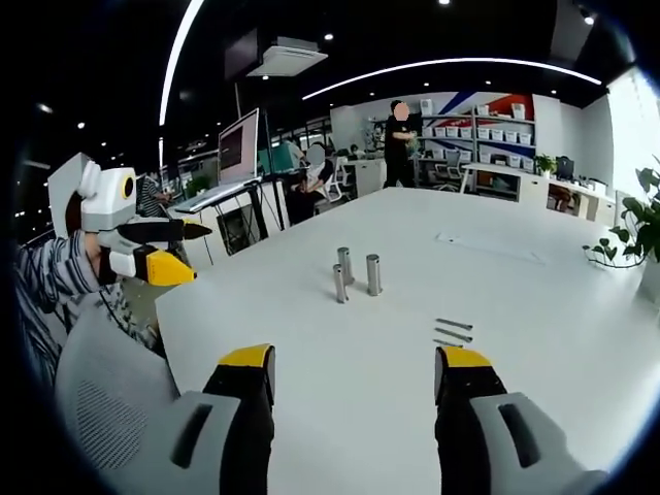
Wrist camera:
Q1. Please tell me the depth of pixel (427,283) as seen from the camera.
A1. 13.8 inches

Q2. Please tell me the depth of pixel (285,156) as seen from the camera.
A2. 67.9 inches

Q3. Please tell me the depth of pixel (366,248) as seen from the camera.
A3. 19.7 inches

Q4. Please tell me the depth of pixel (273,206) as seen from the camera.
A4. 83.0 inches

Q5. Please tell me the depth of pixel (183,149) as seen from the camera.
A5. 137.8 inches

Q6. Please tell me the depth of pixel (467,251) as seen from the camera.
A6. 16.8 inches

